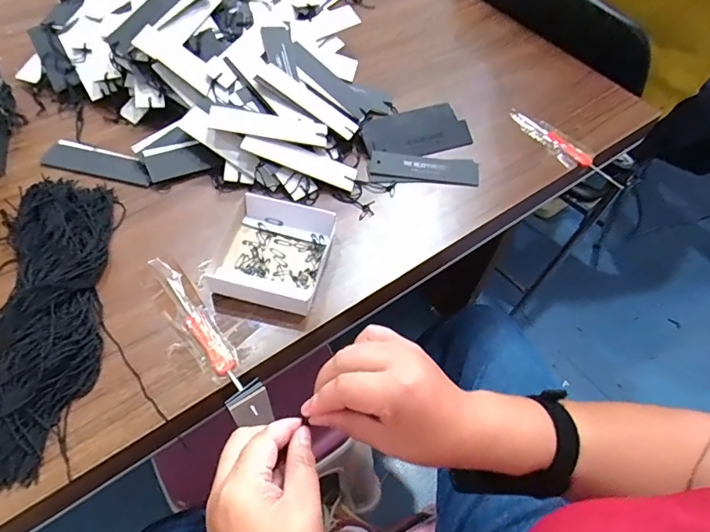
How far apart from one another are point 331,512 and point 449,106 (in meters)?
0.683

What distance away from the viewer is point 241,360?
395 millimetres

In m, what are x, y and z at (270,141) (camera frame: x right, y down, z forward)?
(-0.091, -0.135, 0.503)

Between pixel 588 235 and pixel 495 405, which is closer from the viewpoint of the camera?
pixel 495 405

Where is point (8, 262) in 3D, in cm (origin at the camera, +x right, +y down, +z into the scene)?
(-32.9, -0.3, 44.0)

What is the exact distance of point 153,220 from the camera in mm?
471

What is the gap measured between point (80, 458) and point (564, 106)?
0.783m

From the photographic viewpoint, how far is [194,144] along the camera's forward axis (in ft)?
1.677

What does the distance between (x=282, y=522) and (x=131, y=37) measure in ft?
1.731

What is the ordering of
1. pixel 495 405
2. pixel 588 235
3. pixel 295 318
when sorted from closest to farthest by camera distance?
pixel 495 405 < pixel 295 318 < pixel 588 235

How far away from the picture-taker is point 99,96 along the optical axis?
1.842ft

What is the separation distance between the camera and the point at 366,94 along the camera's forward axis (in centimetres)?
59.1

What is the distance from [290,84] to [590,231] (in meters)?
1.216

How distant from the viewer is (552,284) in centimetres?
139.6

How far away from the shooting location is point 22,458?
1.101 feet

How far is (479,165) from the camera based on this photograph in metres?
0.546

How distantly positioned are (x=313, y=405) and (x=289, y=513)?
0.224ft

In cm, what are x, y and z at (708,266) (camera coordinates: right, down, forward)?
(107.7, 0.1, 141.1)

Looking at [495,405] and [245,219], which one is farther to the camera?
[245,219]

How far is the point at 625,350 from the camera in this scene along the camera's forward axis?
1268mm

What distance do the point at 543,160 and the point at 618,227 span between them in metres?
0.923

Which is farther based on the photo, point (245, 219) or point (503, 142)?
point (503, 142)

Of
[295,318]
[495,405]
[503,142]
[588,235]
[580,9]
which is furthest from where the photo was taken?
[588,235]
